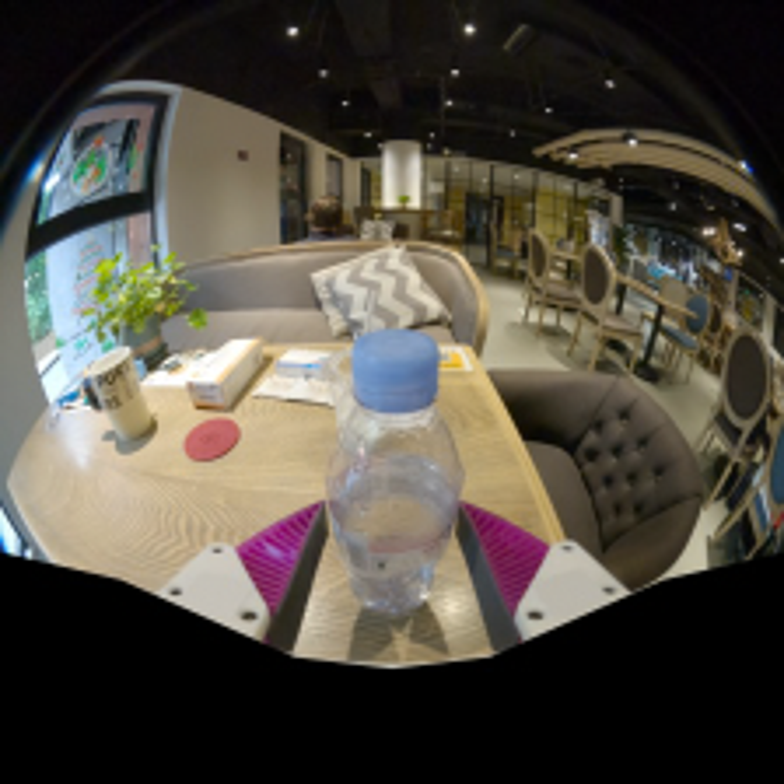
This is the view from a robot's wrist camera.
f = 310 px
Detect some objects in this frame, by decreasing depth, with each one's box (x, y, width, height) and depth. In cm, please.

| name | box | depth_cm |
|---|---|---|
| green potted plant | [612, 224, 22, 49] | 429.5 |
| gray zigzag pillow | [360, 220, 36, 22] | 342.8 |
| wooden dining chair | [522, 231, 59, 105] | 245.3 |
| wooden dining chair | [567, 245, 77, 126] | 168.2 |
| gray sofa | [161, 242, 325, 112] | 144.8 |
| gray zigzag pillow | [329, 248, 123, 88] | 119.1 |
| brown tufted armchair | [490, 371, 214, 217] | 53.8 |
| white tissue box | [276, 350, 56, 28] | 51.0 |
| white tissue box | [189, 340, 73, 70] | 43.3 |
| red round coaster | [186, 420, 56, 42] | 36.7 |

